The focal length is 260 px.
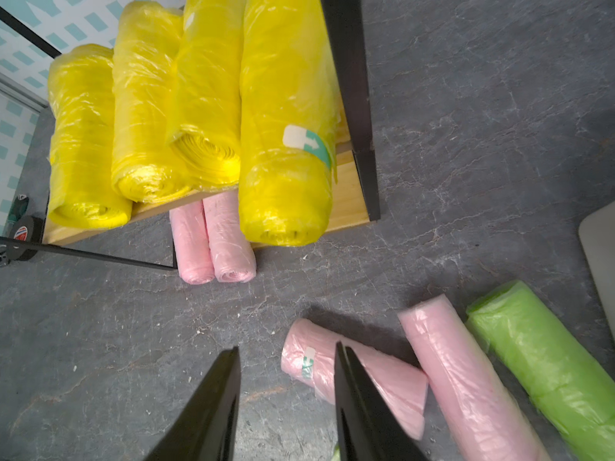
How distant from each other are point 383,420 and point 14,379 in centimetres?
66.8

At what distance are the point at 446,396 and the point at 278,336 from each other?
0.175 m

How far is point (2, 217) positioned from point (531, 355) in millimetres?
1002

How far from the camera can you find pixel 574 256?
0.269 metres

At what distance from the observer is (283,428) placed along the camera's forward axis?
0.961ft

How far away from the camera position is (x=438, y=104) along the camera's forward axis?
0.338 m

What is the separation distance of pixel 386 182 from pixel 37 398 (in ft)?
2.061

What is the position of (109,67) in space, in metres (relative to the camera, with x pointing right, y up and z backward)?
(-0.158, 0.121, -0.187)

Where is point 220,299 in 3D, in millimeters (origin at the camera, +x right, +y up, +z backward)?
(-122, -89, -351)

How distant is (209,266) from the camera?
0.315 meters

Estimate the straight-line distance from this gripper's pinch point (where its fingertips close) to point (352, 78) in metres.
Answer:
0.114

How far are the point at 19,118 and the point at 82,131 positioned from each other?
2.559 feet

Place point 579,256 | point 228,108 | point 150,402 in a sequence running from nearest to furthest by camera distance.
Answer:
point 228,108
point 579,256
point 150,402

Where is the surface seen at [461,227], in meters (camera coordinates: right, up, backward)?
(0.165, 0.004, -0.299)

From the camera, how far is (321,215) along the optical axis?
11.8 centimetres

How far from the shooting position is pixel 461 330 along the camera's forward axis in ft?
0.783

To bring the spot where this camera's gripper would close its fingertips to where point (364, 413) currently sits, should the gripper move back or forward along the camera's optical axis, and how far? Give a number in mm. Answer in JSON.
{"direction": "back", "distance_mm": 24}

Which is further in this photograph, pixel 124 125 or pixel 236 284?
pixel 236 284

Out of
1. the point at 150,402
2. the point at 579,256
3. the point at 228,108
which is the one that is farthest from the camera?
the point at 150,402

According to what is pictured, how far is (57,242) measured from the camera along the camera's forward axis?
218 millimetres

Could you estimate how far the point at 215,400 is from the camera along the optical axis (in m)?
0.073

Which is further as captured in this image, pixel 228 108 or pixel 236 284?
pixel 236 284

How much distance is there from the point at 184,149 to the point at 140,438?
0.383 meters

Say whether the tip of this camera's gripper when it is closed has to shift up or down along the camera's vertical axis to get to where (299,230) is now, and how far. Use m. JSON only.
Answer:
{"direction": "up", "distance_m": 0.048}

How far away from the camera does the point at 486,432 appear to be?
0.708ft

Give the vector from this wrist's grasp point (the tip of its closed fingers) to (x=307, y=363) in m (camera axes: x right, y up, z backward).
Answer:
(0.007, -0.075, -0.164)

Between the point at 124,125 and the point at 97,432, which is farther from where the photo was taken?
the point at 97,432
